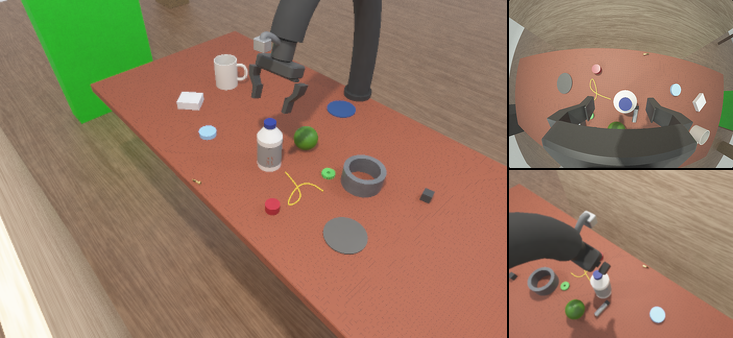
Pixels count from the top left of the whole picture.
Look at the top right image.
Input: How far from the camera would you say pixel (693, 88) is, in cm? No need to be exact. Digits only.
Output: 32
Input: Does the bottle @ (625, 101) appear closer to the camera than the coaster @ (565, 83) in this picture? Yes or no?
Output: Yes.
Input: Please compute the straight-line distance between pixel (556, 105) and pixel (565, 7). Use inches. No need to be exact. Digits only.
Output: 24
